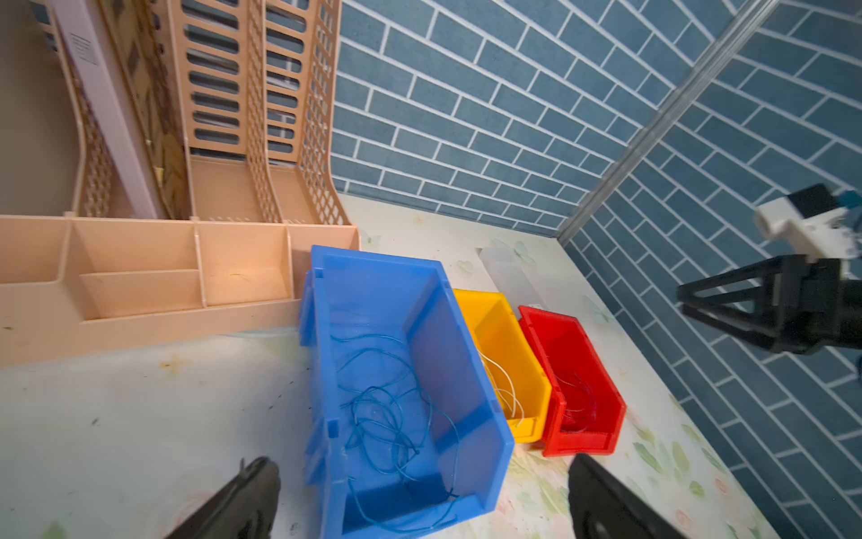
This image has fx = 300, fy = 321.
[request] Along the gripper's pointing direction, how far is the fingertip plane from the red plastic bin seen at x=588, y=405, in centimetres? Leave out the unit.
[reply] 24.9
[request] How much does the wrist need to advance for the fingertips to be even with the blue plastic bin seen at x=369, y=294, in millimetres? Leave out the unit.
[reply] 254
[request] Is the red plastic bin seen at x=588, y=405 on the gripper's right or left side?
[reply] right
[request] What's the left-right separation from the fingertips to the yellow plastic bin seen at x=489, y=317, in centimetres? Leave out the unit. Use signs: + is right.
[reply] +10.1
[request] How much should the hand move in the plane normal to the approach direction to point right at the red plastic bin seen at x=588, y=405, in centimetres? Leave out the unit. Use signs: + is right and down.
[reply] [+23.6, +24.3]
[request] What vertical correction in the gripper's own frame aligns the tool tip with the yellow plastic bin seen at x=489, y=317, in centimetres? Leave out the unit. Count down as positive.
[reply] +15.0
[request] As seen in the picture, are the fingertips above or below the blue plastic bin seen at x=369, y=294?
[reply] below
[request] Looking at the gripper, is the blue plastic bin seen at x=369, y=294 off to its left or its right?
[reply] left
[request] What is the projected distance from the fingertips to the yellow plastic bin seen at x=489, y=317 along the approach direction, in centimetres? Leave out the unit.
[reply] 31.8
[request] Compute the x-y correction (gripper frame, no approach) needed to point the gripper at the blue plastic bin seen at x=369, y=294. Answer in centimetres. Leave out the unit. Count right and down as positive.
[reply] [-6.1, +8.0]
